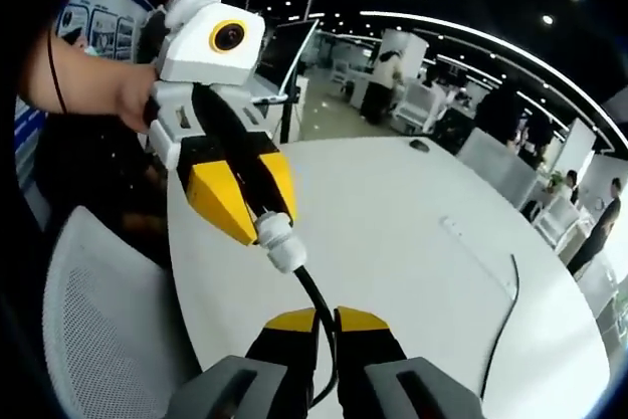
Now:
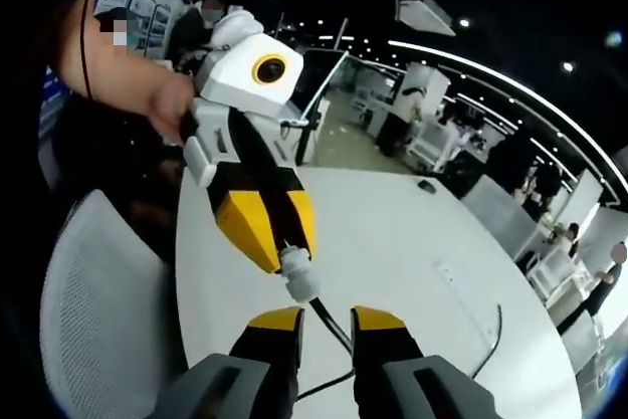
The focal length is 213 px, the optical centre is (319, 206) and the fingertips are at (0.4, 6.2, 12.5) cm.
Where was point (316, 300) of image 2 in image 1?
[301, 269]
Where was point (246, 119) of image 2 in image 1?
[212, 91]
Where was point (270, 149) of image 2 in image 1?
[239, 116]
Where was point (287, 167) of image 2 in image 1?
[258, 131]
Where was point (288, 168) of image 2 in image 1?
[260, 132]
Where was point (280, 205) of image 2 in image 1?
[252, 170]
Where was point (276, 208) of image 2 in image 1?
[247, 175]
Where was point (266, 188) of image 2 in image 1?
[235, 156]
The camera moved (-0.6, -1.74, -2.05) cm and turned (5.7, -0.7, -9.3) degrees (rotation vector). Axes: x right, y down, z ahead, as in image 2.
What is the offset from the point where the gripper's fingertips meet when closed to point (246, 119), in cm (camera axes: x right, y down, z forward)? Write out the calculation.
Same point in image 1: (212, 91)
Lens distortion: too large to triangulate
Depth ≈ 15.2 cm
Right of the camera ≈ -5.8 cm
Down from the camera ≈ -6.9 cm
From the fingertips = (right, down, depth) − fingertips = (-5.8, -6.9, 15.2) − (0.4, 6.2, 12.5) = (-6.2, -13.1, 2.7) cm
Between the fingers? no
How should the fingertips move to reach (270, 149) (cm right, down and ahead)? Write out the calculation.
Same point in image 1: (239, 116)
Lens distortion: too large to triangulate
Depth ≈ 15.2 cm
Right of the camera ≈ -3.6 cm
Down from the camera ≈ -4.2 cm
From the fingertips = (right, down, depth) − fingertips = (-3.6, -4.2, 15.2) − (0.4, 6.2, 12.5) = (-4.0, -10.4, 2.7) cm
Between the fingers? no
